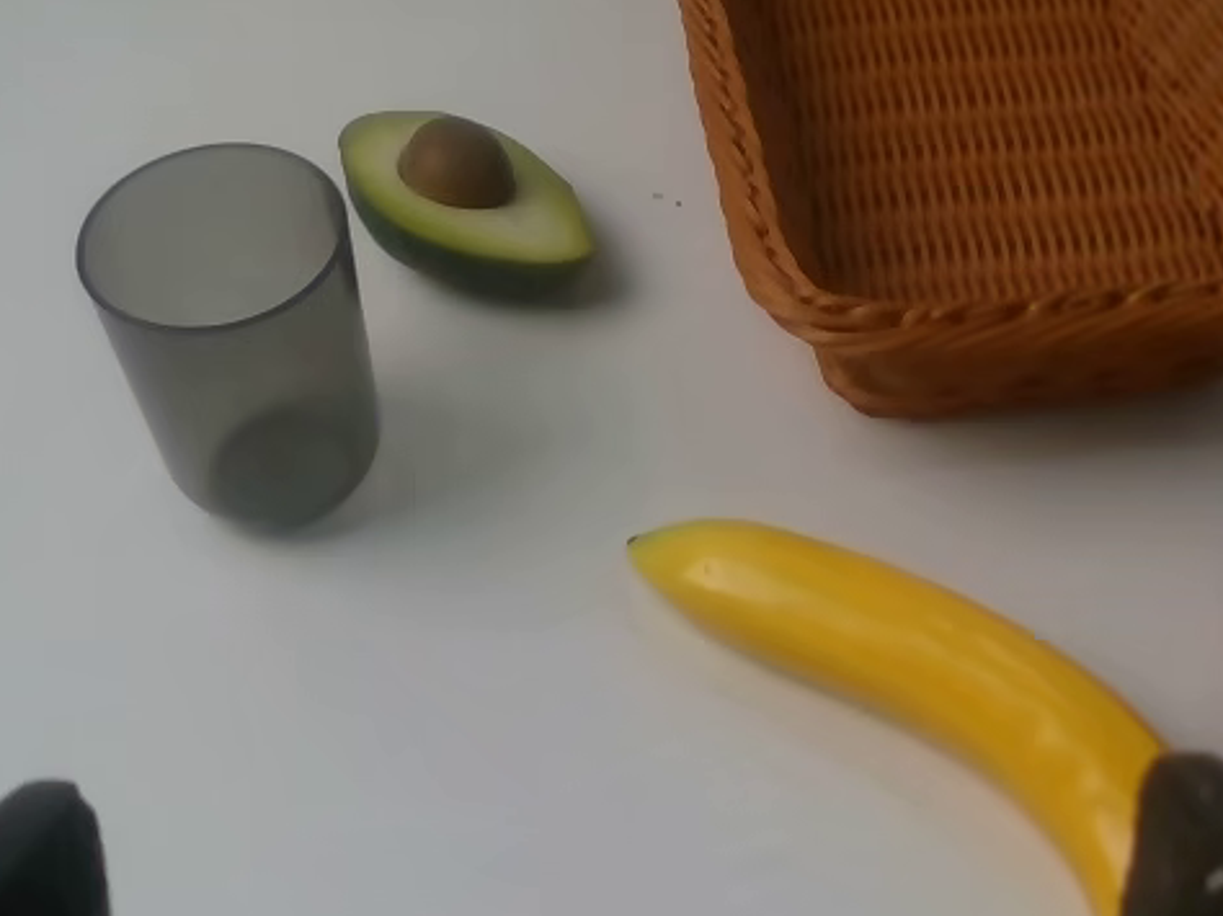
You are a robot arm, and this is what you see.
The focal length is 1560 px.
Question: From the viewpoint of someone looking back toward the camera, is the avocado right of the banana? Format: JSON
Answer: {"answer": "yes"}

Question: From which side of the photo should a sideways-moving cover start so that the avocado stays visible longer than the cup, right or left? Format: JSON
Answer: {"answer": "left"}

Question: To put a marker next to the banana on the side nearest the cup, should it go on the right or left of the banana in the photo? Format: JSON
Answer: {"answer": "left"}

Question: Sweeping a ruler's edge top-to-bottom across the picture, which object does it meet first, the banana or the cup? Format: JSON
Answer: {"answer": "the cup"}

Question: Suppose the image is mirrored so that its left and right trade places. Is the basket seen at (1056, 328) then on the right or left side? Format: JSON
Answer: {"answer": "left"}

